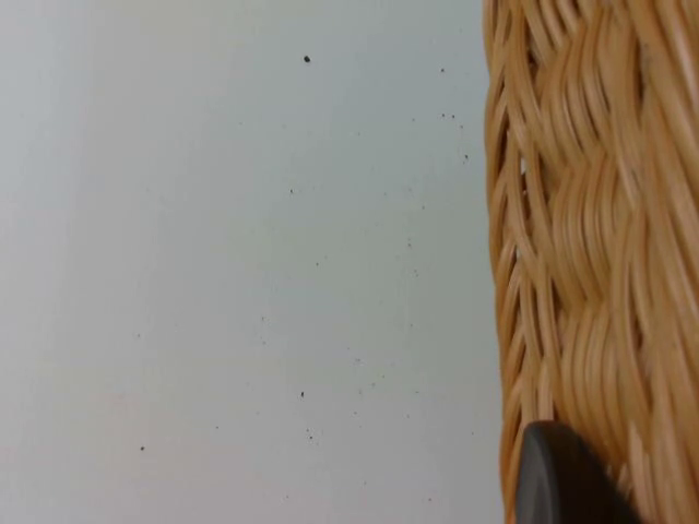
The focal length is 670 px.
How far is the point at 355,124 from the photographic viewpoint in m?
0.261

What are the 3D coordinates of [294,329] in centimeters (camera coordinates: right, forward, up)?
(-2.1, 23.5, -1.9)

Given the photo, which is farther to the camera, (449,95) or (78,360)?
(449,95)

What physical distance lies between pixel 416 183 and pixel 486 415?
9.1cm

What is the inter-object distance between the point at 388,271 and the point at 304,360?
4.7 cm

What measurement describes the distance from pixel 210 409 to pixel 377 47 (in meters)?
0.157

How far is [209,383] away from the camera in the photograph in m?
0.222

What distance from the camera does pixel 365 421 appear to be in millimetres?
236

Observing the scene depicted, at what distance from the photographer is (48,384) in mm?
206

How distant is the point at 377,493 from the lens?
0.763 ft

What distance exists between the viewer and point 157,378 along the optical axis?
0.711ft

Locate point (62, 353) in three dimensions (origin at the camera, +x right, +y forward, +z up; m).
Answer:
(-0.090, 0.209, -0.025)

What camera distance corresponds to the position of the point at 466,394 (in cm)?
24.4

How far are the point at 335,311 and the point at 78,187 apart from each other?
96mm

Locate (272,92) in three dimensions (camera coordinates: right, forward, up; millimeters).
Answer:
(-31, 253, 68)

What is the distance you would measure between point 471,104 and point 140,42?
127 millimetres

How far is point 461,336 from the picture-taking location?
24.8 centimetres

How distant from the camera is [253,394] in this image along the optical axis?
0.741 ft

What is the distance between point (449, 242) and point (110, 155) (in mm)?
124
